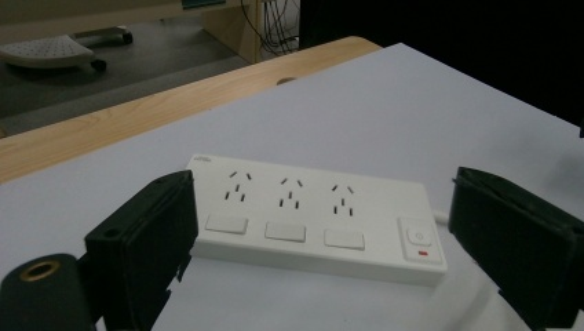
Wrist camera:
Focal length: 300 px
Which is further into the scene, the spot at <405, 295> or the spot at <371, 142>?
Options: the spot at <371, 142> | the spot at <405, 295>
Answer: the spot at <371, 142>
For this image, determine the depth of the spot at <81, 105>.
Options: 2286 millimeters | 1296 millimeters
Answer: 1296 millimeters
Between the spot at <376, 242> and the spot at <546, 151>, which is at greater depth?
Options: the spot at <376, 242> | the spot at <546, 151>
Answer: the spot at <546, 151>
